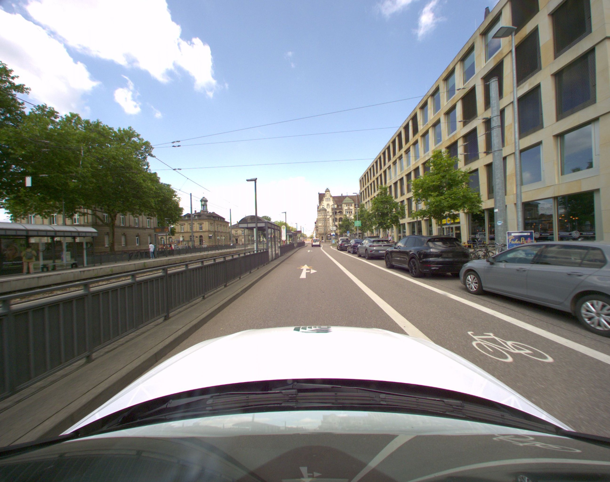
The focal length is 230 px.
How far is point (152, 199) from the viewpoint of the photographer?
2978 centimetres

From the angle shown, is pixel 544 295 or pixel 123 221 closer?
pixel 544 295

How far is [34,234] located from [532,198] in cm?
3129

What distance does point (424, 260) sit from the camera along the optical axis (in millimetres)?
8461

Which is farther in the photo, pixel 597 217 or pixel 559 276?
pixel 597 217

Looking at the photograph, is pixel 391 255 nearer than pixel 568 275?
No

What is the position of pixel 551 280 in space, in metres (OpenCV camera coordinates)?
(4.47, 0.75, 4.21)

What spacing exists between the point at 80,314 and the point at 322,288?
5496 millimetres

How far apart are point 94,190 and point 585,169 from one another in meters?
41.8

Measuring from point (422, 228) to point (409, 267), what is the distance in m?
24.6

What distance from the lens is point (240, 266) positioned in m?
8.45

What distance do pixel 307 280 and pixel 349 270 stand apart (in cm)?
317

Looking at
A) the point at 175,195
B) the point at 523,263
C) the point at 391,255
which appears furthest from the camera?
the point at 175,195

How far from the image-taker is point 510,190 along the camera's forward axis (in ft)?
56.7

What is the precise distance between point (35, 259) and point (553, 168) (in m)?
31.9

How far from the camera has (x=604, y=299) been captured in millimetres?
3501

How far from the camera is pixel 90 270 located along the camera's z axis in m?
14.3

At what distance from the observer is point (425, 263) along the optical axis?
8.34m

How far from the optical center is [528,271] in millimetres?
4655

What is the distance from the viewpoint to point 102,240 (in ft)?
128

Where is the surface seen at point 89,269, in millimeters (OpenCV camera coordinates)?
(-14688, 1956, 15238)

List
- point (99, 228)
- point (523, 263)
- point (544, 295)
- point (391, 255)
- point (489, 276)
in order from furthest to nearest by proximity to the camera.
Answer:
point (99, 228), point (391, 255), point (489, 276), point (523, 263), point (544, 295)

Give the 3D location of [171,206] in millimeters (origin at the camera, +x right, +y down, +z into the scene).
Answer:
(-21456, -5135, 35566)
